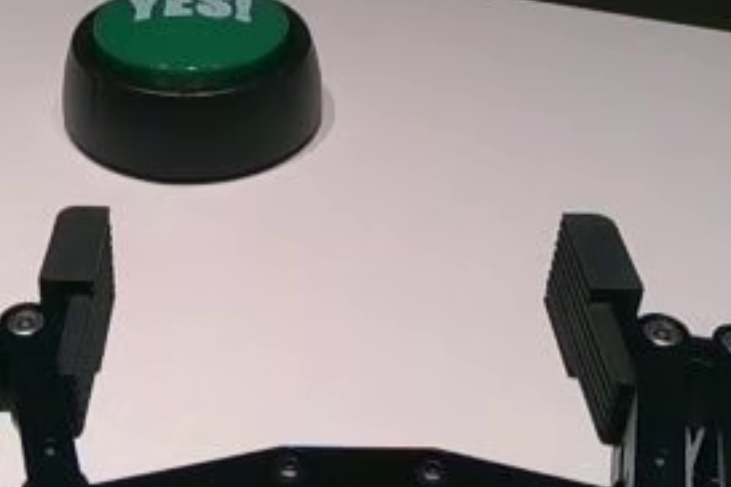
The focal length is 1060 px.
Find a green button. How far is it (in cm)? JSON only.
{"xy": [170, 33], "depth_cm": 33.4}
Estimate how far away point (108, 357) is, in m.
0.265
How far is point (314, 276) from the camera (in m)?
0.289
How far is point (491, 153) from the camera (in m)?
0.339
